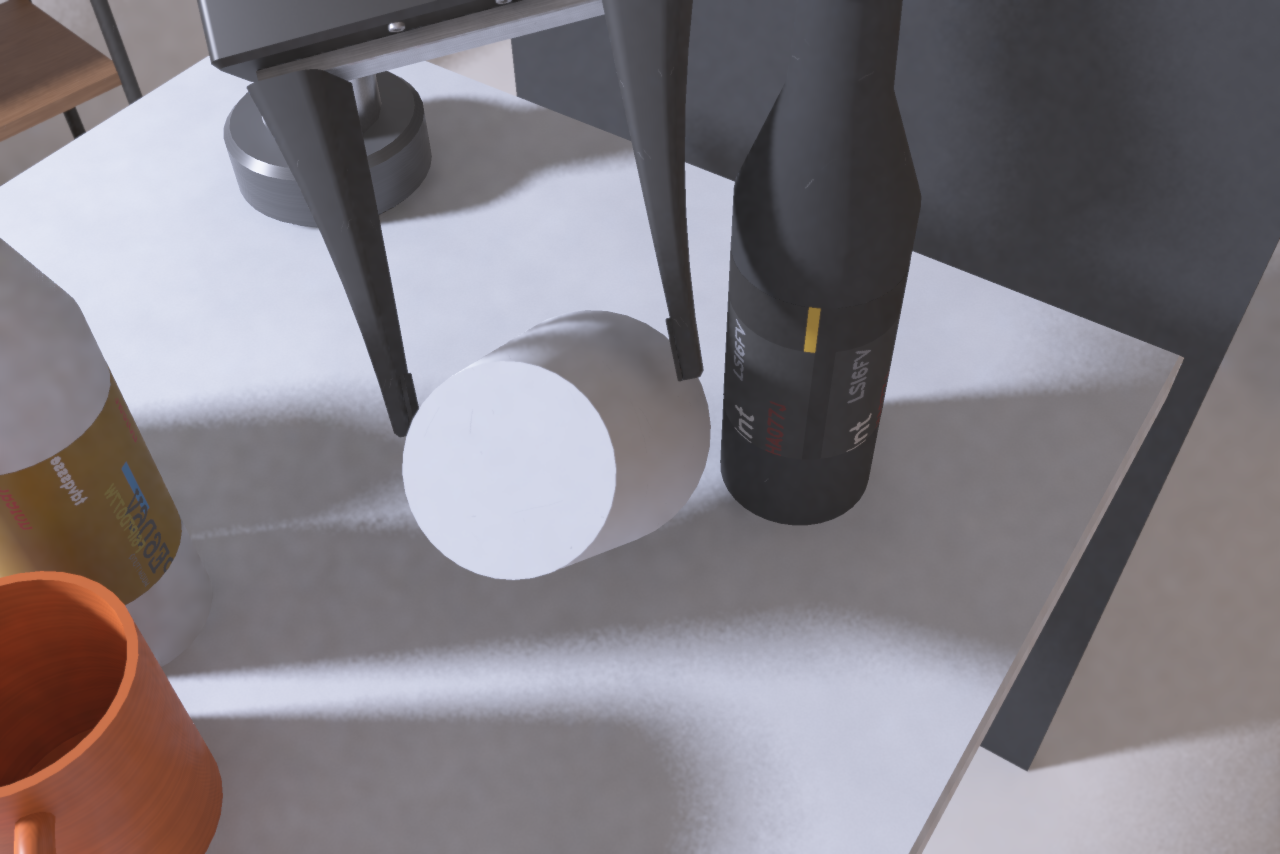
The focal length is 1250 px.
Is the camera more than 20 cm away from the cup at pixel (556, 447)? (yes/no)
Yes.
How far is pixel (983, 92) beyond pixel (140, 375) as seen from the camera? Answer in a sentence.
The gap is 22 cm.
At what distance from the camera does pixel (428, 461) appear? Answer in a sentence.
The camera is 34 cm from pixel (428, 461).
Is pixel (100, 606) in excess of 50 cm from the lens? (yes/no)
No.
